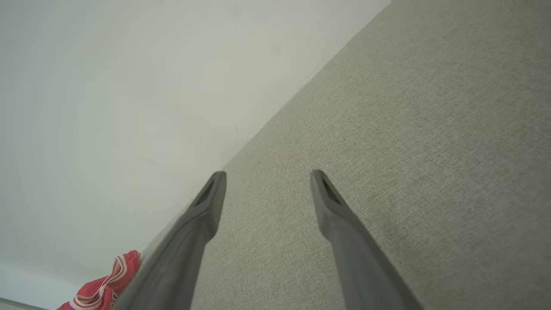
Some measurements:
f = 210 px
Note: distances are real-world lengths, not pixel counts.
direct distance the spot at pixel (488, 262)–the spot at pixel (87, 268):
132.3 cm
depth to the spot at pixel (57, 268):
90.5 cm
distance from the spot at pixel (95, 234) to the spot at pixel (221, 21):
91.2 cm
